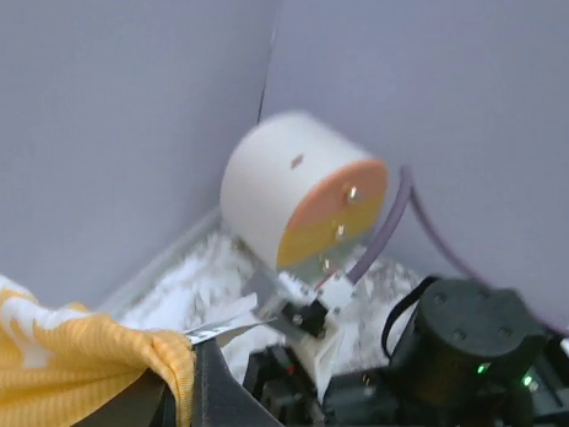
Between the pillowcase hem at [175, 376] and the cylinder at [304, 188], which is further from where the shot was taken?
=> cylinder
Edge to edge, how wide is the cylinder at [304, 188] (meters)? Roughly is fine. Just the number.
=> 0.28
